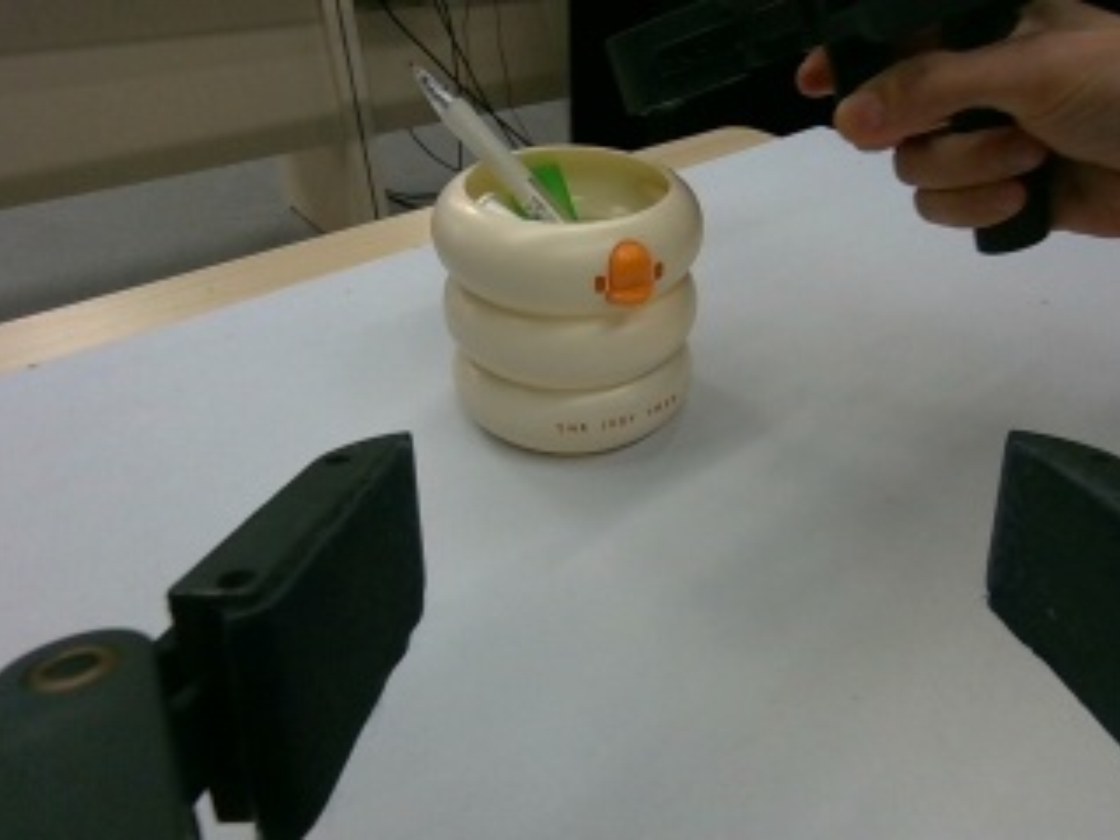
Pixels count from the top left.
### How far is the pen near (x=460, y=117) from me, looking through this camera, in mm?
I'd estimate 276 mm.

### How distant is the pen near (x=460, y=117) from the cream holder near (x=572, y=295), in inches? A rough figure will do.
I get 3 in.

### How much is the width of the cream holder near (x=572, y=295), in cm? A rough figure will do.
It measures about 9 cm.

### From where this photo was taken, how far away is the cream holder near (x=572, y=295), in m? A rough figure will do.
It's 0.26 m away.

